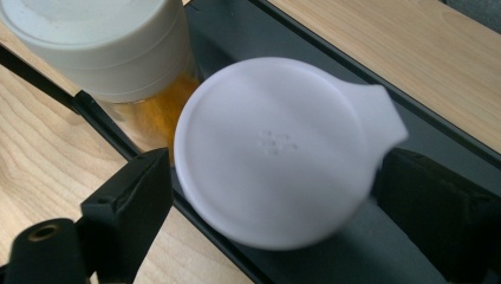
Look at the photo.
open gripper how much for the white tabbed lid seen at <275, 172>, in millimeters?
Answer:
56 mm
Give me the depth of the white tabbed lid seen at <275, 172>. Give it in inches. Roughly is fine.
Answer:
3 in
